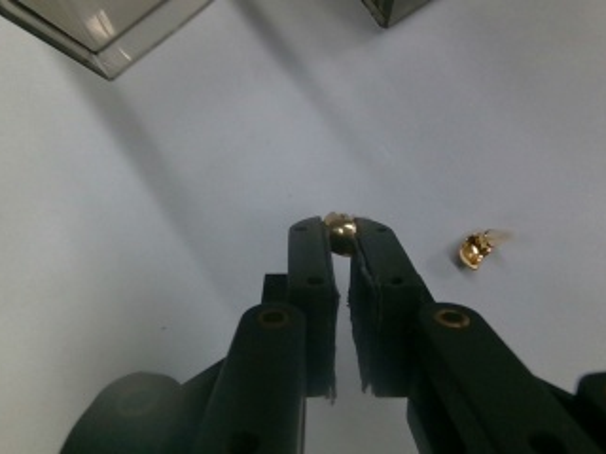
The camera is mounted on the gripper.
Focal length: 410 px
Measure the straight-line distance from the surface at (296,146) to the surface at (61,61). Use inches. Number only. 4.0
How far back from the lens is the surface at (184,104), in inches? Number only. 6.2
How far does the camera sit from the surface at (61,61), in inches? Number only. 6.4
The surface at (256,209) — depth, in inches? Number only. 6.1
